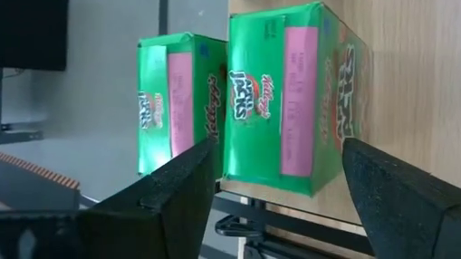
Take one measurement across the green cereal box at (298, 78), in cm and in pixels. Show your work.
True size ~ 6.8 cm
Edges: (294, 191), (301, 5)
Size in the image = sqrt((301 - 294)**2 + (191 - 5)**2) = 186 px
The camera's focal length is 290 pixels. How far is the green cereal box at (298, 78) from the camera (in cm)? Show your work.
Distance = focal length * true size / size in the image = 290 * 6.8 / 186 = 10.6 cm
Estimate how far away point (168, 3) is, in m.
1.640
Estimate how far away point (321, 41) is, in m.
0.105
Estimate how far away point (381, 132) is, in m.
0.206
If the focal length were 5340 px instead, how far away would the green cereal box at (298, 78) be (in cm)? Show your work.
Distance = focal length * true size / size in the image = 5340 * 6.8 / 186 = 195.2 cm
